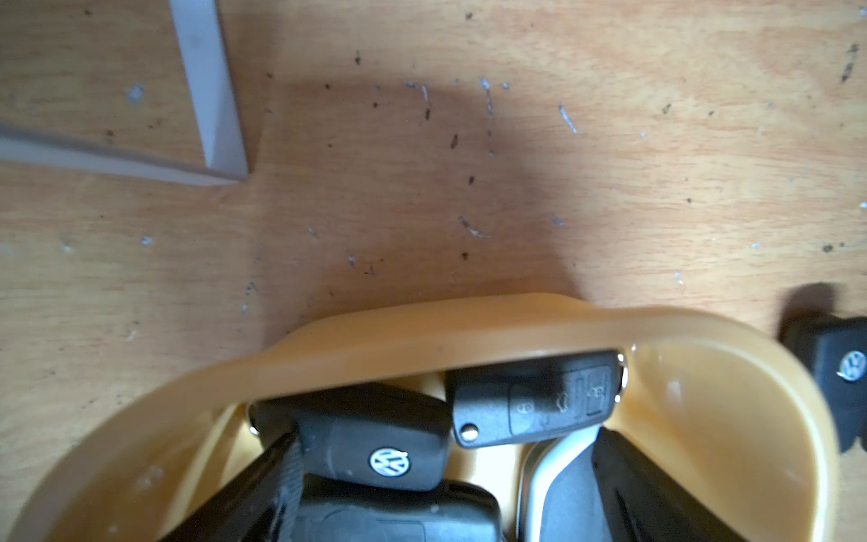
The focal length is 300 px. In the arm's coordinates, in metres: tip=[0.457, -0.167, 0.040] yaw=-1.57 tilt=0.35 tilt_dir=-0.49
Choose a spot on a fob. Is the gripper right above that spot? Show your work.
Fob: pixel (344, 512)
Going straight down, the gripper lands at: (444, 446)
Gap right in the picture: about -0.032 m
Gap up in the picture: about -0.021 m
Picture right, in the arm's axes = (cos(yaw), sin(yaw)) = (cos(-1.57), sin(-1.57)) = (0.001, -1.000)
Picture up, in the arm's axes = (-sin(yaw), cos(yaw)) = (1.000, 0.001)
Move = gap right * picture right + gap up * picture up = -0.032 * (0.001, -1.000) + (-0.021) * (1.000, 0.001) = (-0.021, 0.032) m
Goal = tip + move = (0.457, -0.167) + (-0.021, 0.032) = (0.436, -0.135) m
Length of the move = sqrt((-0.021)^2 + 0.032^2) = 0.038 m
Lined up (within 0.02 m)? 0.038 >= 0.02, so no
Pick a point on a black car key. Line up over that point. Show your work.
Black car key: pixel (528, 399)
Going straight down, the gripper lands at: (444, 446)
Gap right in the picture: about 0.029 m
Gap up in the picture: about 0.010 m
Picture right, in the arm's axes = (cos(yaw), sin(yaw)) = (cos(-1.57), sin(-1.57)) = (0.001, -1.000)
Picture up, in the arm's axes = (-sin(yaw), cos(yaw)) = (1.000, 0.001)
Move = gap right * picture right + gap up * picture up = 0.029 * (0.001, -1.000) + 0.010 * (1.000, 0.001) = (0.010, -0.029) m
Goal = tip + move = (0.457, -0.167) + (0.010, -0.029) = (0.467, -0.196) m
Length of the move = sqrt(0.010^2 + (-0.029)^2) = 0.031 m
Lined up to begin with (within 0.02 m)? 0.031 >= 0.02, so no
